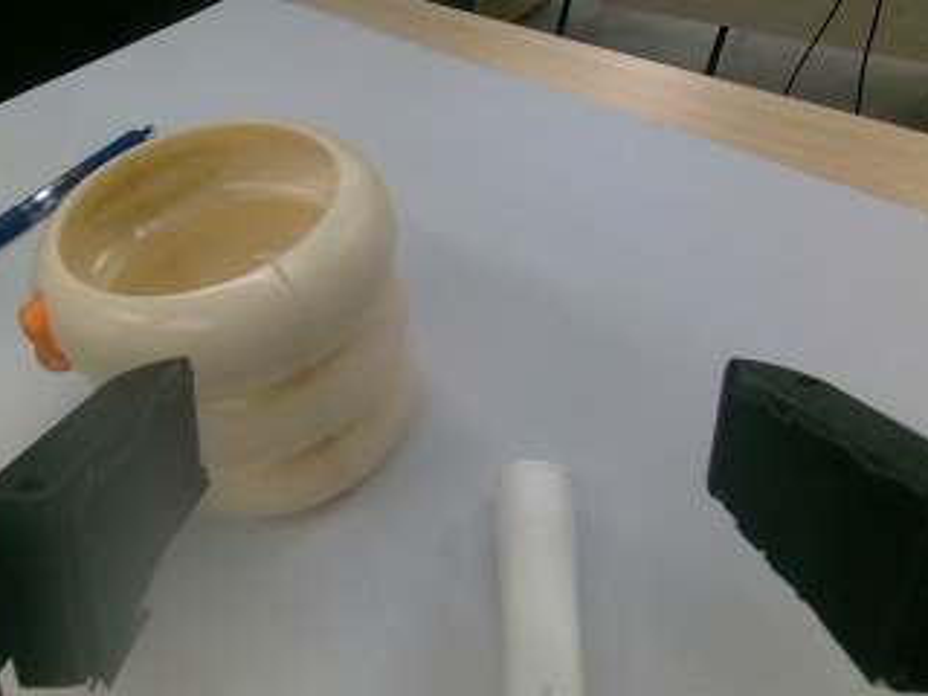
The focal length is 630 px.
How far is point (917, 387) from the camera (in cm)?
21.8
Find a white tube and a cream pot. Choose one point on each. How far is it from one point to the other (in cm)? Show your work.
White tube: pixel (537, 578), depth ≈ 17.0 cm
Cream pot: pixel (230, 311), depth ≈ 14.5 cm
Offset in the image plane ≈ 10.4 cm
Depth offset = 17.0 - 14.5 = 2.5 cm
Total distance = √(offset in the image plane² + depth offset²) = √(10.4² + 2.5²) = 10.7 cm
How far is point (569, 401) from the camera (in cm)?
23.1
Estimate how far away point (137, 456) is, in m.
0.08
